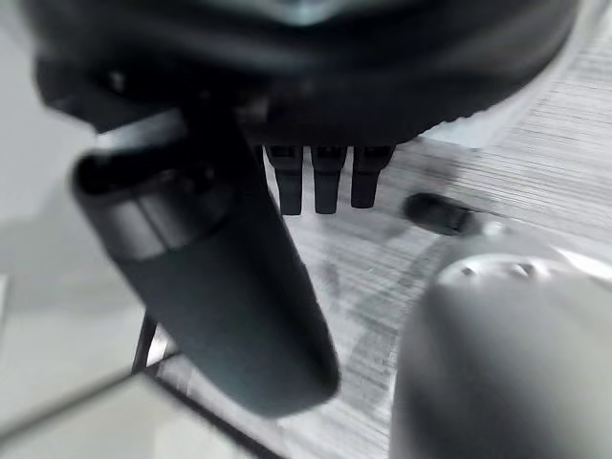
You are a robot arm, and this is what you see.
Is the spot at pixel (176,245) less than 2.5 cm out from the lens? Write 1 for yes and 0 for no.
0
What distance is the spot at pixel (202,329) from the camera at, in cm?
6.2 cm
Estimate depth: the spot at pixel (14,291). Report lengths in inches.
20.2 in
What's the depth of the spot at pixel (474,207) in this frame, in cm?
54.2 cm
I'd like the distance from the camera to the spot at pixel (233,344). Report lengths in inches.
2.6 in
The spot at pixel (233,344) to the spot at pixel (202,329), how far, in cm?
0.8 cm
